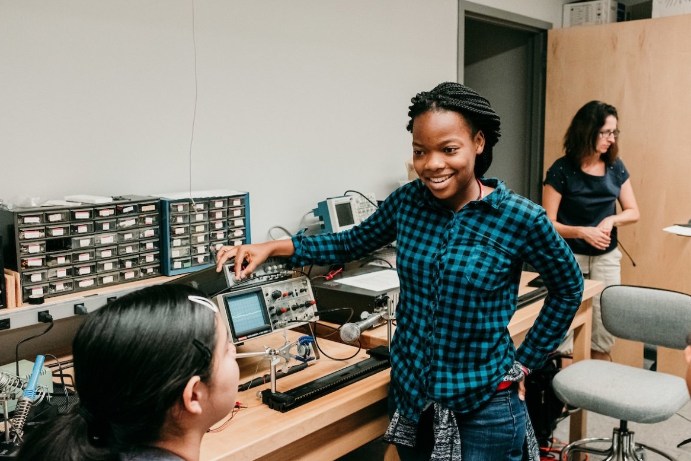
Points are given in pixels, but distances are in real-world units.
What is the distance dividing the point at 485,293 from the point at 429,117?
0.43m

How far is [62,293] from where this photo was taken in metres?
1.77

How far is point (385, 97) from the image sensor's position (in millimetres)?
3051

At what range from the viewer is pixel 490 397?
151 centimetres

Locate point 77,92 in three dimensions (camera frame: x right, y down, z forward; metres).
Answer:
(-0.84, -0.43, 1.98)

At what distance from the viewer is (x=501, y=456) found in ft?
5.01

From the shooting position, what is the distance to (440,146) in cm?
147

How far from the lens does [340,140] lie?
286cm

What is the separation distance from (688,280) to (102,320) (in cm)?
348

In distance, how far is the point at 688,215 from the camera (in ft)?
11.5

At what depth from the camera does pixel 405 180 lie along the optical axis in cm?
318

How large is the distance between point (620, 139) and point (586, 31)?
68cm

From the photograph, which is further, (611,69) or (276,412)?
(611,69)

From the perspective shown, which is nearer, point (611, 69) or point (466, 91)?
point (466, 91)

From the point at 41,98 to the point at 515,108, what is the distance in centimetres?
318

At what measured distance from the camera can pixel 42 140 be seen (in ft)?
6.29

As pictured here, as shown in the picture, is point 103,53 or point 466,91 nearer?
point 466,91

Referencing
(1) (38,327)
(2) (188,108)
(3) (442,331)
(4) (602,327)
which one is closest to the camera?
(3) (442,331)

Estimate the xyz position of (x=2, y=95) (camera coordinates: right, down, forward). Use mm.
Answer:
(-995, -390, 1822)

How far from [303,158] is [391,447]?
133 centimetres

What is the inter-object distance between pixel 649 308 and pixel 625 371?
0.90ft

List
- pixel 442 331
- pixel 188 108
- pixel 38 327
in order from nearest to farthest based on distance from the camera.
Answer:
pixel 442 331 → pixel 38 327 → pixel 188 108

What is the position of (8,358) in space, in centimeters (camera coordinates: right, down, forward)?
(-100, 38, 187)
